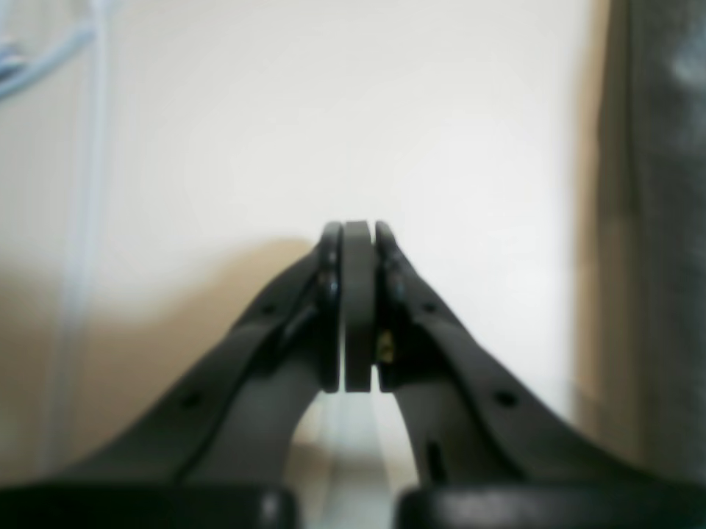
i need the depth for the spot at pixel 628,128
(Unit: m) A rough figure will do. 0.14 m
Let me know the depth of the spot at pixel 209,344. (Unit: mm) 139 mm
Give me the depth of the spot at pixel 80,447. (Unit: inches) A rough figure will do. 5 in
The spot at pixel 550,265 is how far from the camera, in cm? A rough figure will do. 14 cm
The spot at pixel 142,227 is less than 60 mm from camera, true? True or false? False
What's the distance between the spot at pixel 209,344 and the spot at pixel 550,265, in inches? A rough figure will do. 5 in
